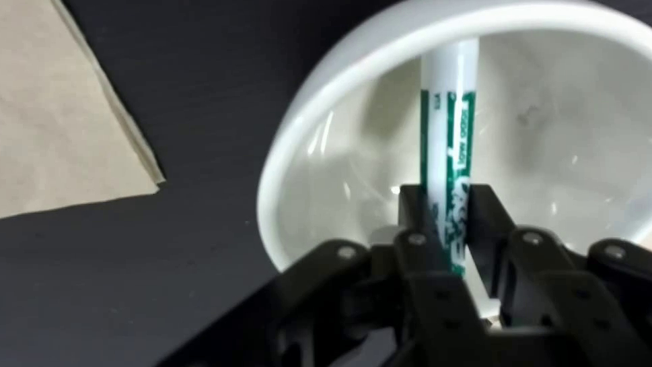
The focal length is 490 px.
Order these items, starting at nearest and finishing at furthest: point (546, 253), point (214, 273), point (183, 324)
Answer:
1. point (546, 253)
2. point (214, 273)
3. point (183, 324)

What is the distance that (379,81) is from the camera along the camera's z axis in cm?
16.9

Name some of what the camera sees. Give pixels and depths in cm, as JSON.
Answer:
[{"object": "green marker", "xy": [450, 141], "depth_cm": 14.2}]

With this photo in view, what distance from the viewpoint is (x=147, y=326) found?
0.938ft

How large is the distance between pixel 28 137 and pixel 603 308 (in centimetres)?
19.2

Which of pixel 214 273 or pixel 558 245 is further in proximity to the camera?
pixel 214 273

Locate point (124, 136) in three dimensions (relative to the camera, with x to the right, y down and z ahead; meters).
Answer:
(-0.075, -0.018, 0.190)

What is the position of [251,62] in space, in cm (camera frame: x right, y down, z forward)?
(-2.6, -4.2, 17.2)

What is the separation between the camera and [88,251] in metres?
0.24

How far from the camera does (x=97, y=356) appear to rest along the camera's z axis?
0.30 metres

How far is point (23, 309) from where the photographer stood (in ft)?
0.87

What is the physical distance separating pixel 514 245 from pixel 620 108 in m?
0.06

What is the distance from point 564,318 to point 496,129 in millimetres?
105

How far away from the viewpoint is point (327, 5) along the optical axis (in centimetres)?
15.9

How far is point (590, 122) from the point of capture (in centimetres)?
15.6

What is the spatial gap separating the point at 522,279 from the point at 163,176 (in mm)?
146

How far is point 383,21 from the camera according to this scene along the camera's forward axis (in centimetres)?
11.8

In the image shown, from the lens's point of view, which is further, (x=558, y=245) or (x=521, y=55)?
(x=521, y=55)
